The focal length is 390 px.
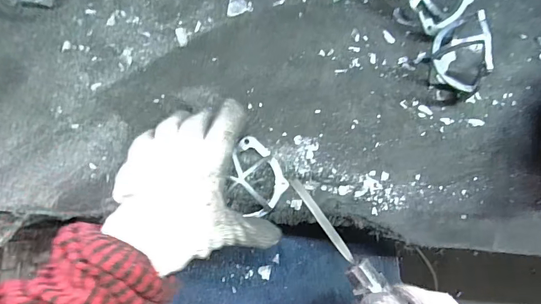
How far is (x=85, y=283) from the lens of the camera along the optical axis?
0.293 metres

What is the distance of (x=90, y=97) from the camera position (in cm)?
44.3

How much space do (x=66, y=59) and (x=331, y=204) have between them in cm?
32.4

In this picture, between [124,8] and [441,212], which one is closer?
[441,212]

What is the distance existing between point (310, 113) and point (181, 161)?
15.3 centimetres

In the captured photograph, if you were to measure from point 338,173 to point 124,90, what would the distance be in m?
0.249

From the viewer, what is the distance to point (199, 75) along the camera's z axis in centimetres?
44.6

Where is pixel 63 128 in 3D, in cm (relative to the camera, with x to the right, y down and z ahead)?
(-21.7, -2.4, 44.0)

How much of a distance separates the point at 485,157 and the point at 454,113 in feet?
0.200

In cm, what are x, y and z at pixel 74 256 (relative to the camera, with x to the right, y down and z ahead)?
(-14.0, 7.6, 29.8)

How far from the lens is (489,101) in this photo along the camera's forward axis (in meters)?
0.427

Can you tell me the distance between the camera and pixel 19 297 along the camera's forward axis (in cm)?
28.7

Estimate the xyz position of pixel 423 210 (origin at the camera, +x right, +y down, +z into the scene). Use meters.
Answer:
(0.170, 0.065, 0.414)

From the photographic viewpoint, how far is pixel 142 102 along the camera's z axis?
0.443 m

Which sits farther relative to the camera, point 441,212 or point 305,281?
point 305,281

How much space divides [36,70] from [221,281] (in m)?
0.307

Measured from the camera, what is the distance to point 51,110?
442 millimetres

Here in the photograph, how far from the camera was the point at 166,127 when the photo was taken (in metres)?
0.387

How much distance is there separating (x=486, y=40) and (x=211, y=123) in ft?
0.912

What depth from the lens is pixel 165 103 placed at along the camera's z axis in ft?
1.454
